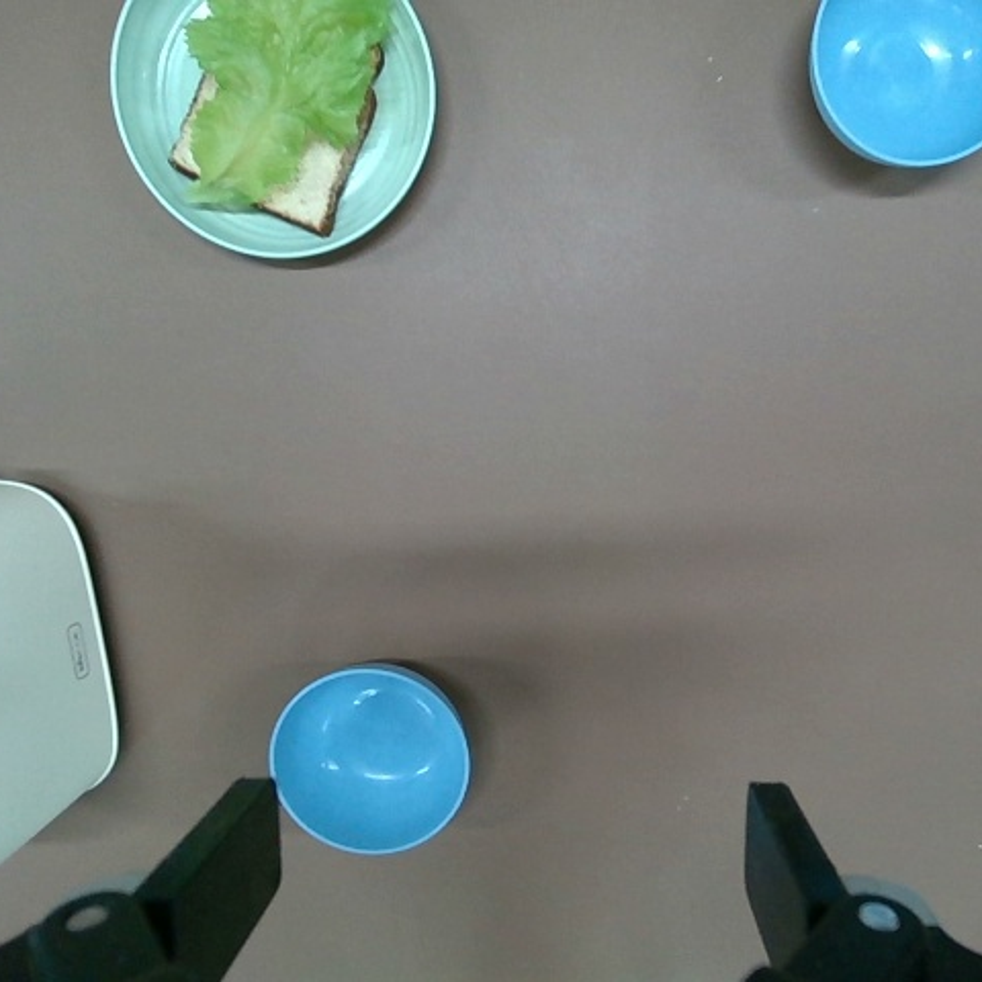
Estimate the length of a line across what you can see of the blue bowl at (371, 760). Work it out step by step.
True span: about 13.4 cm
Edges: (340, 670), (400, 850)
Apparent span = sqrt((400 - 340)^2 + (850 - 670)^2) = 190 px
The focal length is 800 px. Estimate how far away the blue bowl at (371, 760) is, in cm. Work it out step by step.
Distance = focal length * true span / apparent span = 800 * 13.4 / 190 = 56.4 cm
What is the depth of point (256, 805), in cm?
13.9
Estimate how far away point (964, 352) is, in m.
0.541
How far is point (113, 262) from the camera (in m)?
0.528
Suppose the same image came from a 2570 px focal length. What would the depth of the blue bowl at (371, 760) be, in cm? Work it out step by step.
Distance = focal length * true span / apparent span = 2570 * 13.4 / 190 = 181.3 cm
